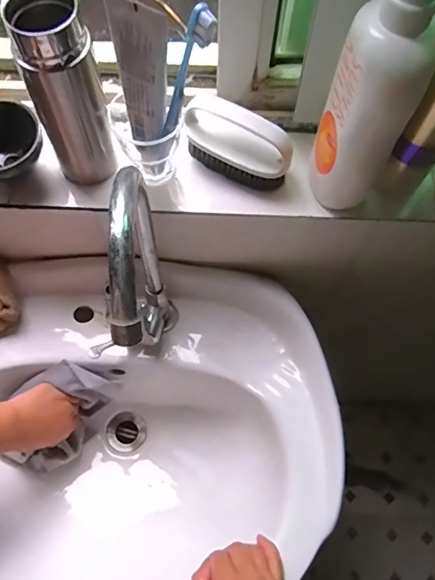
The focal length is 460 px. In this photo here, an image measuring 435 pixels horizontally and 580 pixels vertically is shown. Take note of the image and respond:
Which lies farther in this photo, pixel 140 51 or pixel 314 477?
pixel 314 477

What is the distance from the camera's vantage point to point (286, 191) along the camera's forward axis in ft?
1.680

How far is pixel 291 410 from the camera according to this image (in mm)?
560

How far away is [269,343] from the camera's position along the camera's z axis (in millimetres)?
606

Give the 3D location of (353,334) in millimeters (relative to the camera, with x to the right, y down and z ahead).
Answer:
(354, 122, 1225)

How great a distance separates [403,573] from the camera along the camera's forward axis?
1142 mm

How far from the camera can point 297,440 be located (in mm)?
541

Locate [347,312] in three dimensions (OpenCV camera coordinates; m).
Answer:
(0.336, 0.064, 1.217)

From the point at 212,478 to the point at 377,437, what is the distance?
76.8 centimetres

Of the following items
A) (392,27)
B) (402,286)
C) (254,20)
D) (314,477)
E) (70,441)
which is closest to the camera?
(392,27)

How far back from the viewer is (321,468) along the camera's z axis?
0.513 m

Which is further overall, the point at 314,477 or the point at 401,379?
the point at 401,379

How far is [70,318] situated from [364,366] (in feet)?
2.847

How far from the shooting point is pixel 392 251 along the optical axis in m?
1.143

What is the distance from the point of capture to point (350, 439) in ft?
4.147

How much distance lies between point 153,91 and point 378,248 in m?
0.867

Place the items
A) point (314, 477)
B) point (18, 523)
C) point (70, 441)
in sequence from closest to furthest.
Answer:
point (314, 477) → point (18, 523) → point (70, 441)

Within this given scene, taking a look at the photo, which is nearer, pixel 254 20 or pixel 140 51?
pixel 140 51

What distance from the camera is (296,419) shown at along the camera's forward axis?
1.811ft

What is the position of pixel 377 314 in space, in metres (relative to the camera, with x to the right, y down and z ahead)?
(0.405, 0.068, 1.197)

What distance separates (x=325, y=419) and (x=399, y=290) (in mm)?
725

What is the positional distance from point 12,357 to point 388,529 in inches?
42.68

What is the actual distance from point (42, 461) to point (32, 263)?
27.6 cm
